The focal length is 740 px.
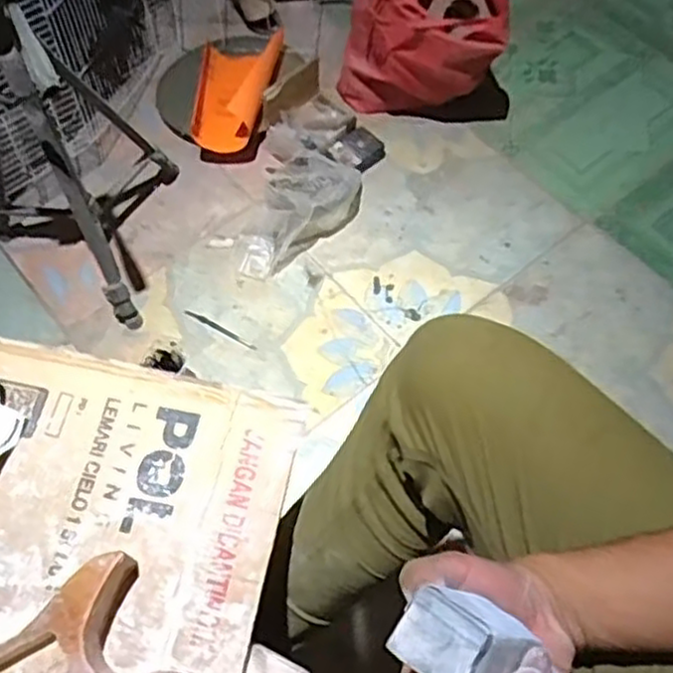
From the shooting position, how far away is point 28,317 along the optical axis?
121.9 centimetres

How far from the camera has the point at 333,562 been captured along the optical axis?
640 mm

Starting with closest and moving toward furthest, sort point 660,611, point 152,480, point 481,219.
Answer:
1. point 660,611
2. point 152,480
3. point 481,219

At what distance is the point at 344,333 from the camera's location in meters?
1.189

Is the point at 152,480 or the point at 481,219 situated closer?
the point at 152,480

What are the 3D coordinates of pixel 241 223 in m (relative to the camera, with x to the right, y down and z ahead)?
(-0.165, -0.193, 1.276)

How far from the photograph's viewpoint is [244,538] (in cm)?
60.9

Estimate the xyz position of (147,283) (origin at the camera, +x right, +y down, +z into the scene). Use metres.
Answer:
(-0.315, -0.087, 1.226)

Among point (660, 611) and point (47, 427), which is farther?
point (47, 427)

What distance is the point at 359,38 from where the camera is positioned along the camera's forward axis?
127.4cm

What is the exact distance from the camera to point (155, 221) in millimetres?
1284

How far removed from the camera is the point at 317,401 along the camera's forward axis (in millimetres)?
1125

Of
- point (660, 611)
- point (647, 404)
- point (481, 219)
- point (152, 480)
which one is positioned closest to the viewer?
point (660, 611)

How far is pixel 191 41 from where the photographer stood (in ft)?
4.979

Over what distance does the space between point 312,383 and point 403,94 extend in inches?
21.63

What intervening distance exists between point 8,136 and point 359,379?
2.208 feet

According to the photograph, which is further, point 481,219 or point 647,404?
point 481,219

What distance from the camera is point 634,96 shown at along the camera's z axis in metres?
1.376

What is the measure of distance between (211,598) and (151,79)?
1128 millimetres

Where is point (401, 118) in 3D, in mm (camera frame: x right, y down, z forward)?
(115, -392, 1369)

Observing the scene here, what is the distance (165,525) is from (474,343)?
29.8 centimetres

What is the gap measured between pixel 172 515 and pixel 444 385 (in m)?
0.263

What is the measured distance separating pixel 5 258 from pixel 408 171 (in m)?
0.713
